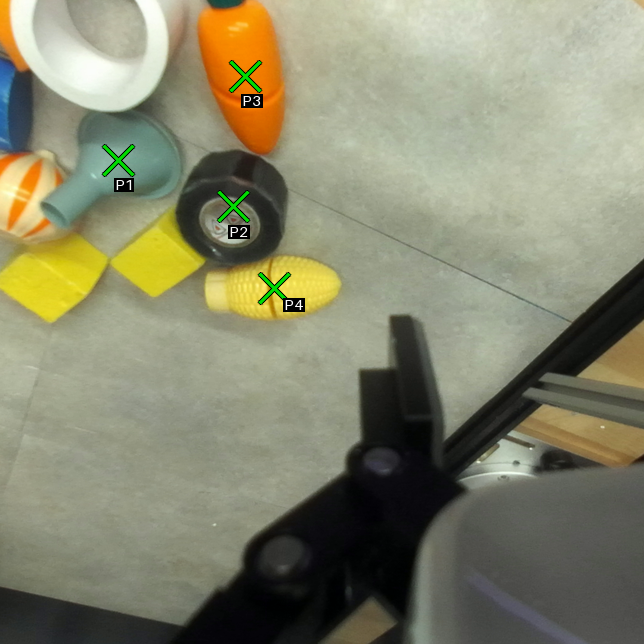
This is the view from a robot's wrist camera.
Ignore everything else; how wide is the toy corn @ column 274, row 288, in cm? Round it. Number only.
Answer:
4
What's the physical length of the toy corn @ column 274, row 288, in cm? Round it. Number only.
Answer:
8
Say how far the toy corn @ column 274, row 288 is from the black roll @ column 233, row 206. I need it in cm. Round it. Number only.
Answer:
5
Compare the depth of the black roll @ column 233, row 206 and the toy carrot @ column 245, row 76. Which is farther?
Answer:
black roll
